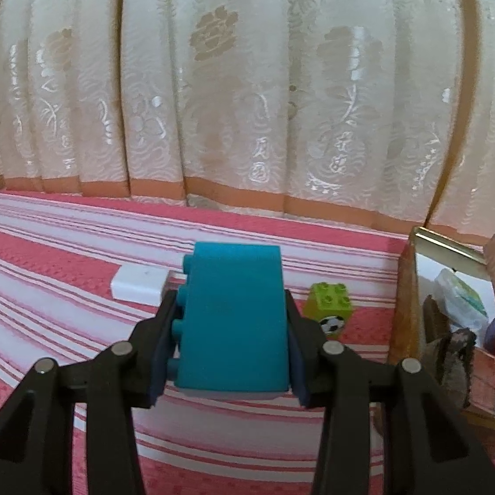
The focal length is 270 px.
Question: If this photo were flipped vertically, top to bottom, would the large teal building block at [231, 334] be on the right or left side of the lime green block at [329, 304]?
Answer: left

Question: Moving the large teal building block at [231, 334] only sideways to close the gap with the lime green block at [329, 304], does it go left or right?
Answer: right

Question: Suppose a radar at the camera lens pinged once. Would the echo off the lime green block at [329, 304] arrive before the echo off the large teal building block at [231, 334]?
Answer: no

